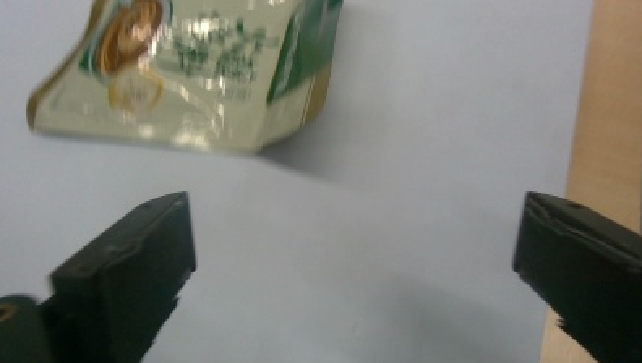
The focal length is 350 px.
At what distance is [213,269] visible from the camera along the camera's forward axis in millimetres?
153

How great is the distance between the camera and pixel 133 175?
18.0 centimetres

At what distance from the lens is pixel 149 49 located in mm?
198

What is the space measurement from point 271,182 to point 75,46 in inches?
6.41

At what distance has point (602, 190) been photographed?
0.535 ft

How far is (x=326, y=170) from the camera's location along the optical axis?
172mm

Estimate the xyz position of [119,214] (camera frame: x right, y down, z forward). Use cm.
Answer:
(-9.7, 1.6, 16.9)

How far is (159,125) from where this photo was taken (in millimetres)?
189

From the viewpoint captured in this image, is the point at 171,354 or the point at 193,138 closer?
the point at 171,354

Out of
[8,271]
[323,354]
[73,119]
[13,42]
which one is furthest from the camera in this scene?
[13,42]

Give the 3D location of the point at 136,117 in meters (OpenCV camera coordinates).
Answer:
(-0.097, -0.034, 0.187)

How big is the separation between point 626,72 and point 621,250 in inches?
7.55

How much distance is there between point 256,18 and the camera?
214 millimetres

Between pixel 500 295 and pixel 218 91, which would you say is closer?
pixel 500 295

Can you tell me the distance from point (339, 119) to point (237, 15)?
0.313ft

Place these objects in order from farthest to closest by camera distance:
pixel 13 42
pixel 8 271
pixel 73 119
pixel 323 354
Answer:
pixel 13 42
pixel 73 119
pixel 8 271
pixel 323 354

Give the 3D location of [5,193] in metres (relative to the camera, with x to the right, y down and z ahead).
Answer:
(-0.161, 0.006, 0.180)

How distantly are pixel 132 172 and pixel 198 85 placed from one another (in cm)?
5.8

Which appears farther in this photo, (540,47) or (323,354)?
(540,47)

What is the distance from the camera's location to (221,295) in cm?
14.8

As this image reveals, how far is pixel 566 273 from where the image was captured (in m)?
0.07

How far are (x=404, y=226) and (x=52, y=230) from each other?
16.6cm
